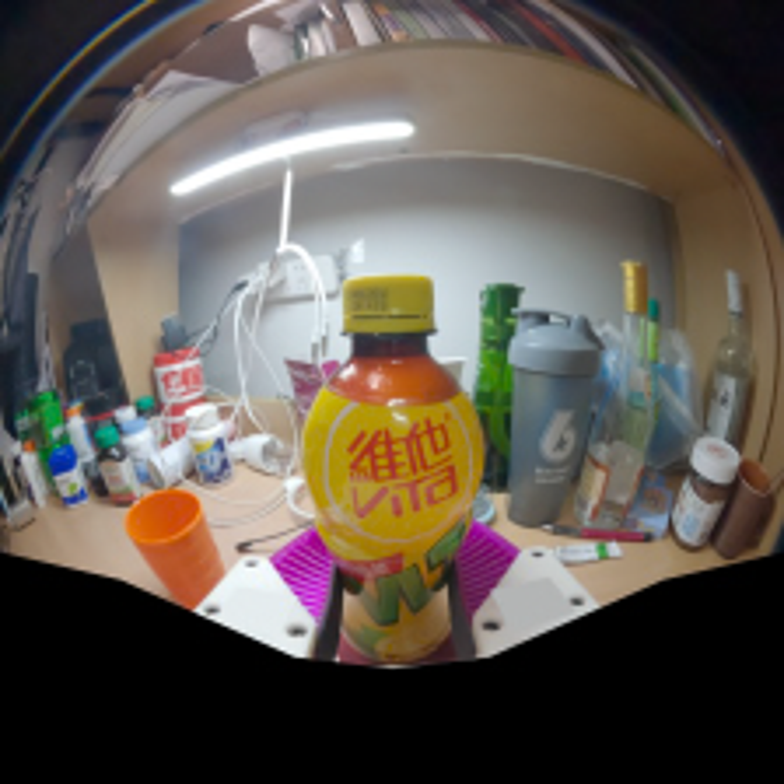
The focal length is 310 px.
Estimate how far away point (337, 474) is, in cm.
7.3
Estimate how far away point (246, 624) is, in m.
0.06
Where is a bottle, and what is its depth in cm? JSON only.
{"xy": [390, 456], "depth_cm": 7.0}
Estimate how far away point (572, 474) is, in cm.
26.5
